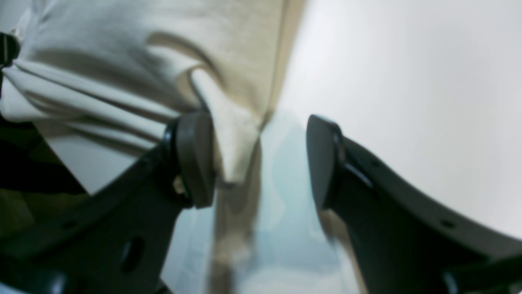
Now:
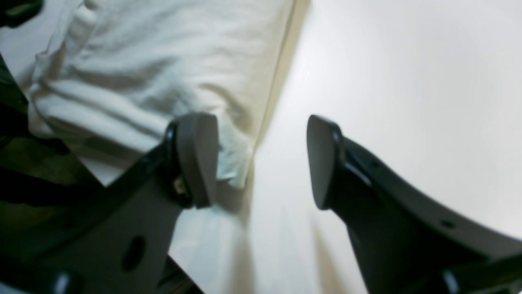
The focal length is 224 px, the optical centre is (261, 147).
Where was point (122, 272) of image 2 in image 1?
on the gripper
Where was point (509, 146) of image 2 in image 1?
out of view
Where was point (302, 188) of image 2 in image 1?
hidden
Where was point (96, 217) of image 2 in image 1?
on the gripper
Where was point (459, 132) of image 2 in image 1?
out of view
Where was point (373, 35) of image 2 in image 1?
out of view
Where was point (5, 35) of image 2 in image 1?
out of view
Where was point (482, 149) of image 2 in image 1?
out of view
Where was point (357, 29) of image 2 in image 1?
out of view
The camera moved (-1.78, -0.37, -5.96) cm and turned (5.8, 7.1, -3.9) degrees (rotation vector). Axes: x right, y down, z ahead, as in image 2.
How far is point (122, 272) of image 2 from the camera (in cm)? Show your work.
Same point in image 1: it moves with the camera, so can't triangulate
Depth ≈ 6.0 cm
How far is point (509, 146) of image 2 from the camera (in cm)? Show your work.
Same point in image 1: out of view, so can't triangulate
Depth ≈ 15.7 cm
